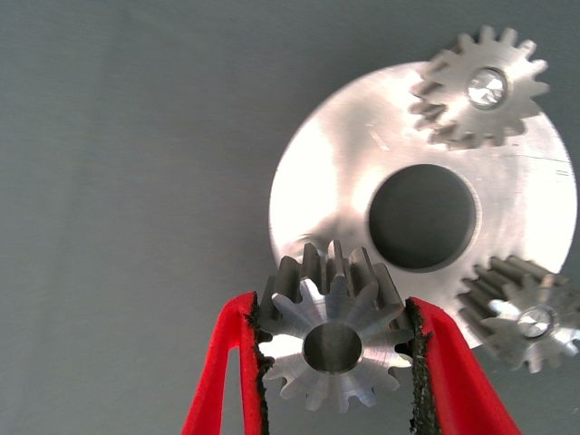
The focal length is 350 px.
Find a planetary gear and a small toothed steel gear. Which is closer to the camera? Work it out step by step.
Planetary gear: at (522, 308), depth ≈ 13.4 cm
Small toothed steel gear: at (339, 328), depth ≈ 8.8 cm
Comparison: 8.8 < 13.4
Closer: small toothed steel gear
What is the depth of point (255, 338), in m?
0.083
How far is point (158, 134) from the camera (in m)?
0.163
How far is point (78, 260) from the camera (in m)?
0.174
